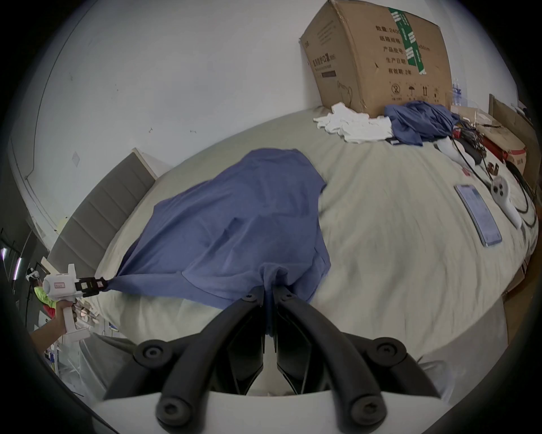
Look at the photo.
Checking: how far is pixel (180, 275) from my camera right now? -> Pixel (180, 275) sits about 10.0 inches away.
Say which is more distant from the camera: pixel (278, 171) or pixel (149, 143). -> That would be pixel (149, 143).
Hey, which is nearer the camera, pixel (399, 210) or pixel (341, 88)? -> That would be pixel (399, 210).
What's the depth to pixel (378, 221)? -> Around 8.5 inches.
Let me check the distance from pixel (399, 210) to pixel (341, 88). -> I get 23.4 inches.
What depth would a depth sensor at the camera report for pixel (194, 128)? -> It's 38.5 inches away.
